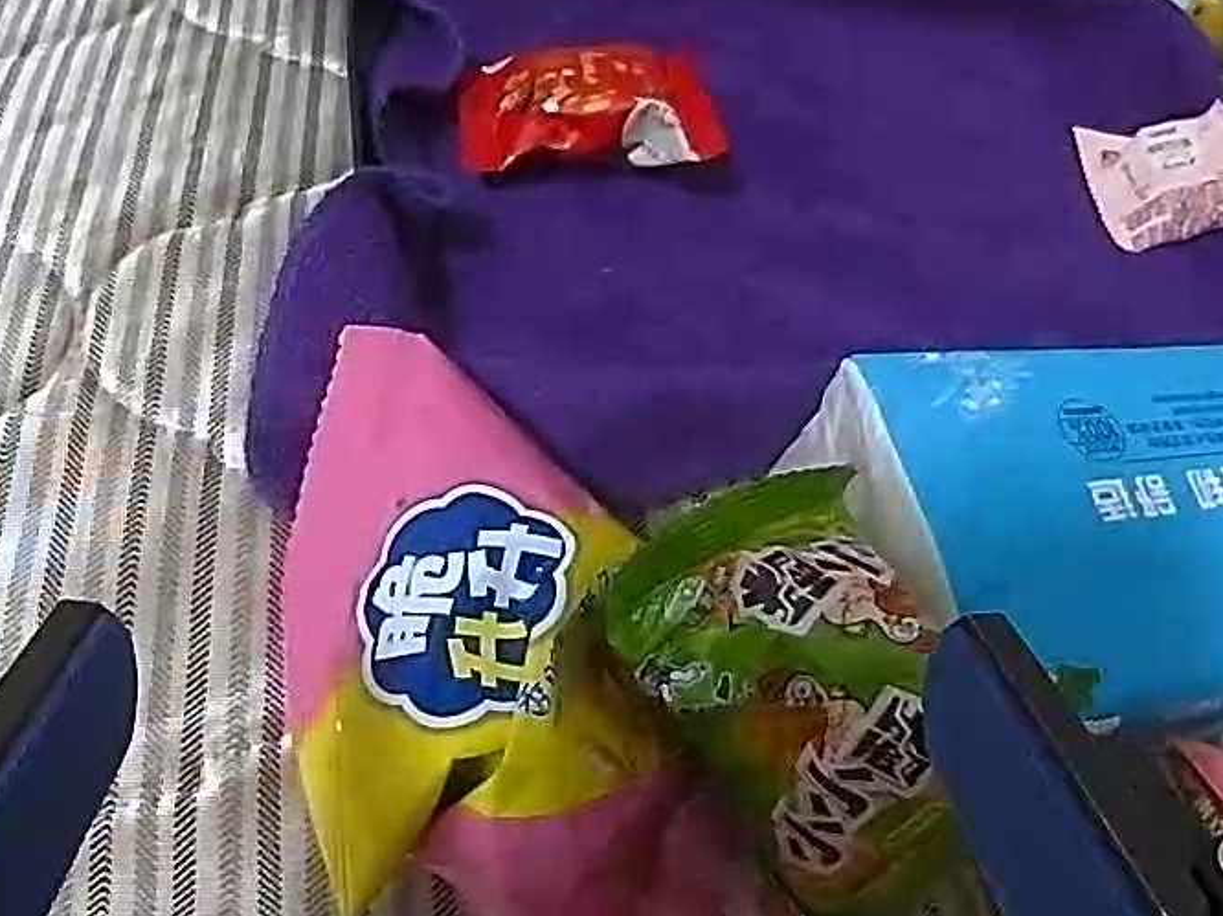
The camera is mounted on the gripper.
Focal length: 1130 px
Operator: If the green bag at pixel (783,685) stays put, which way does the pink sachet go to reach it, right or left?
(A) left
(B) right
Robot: A
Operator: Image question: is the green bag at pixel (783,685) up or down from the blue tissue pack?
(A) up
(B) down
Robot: B
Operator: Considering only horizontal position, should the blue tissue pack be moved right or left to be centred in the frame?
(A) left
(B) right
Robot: A
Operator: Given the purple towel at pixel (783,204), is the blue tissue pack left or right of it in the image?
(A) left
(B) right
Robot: B
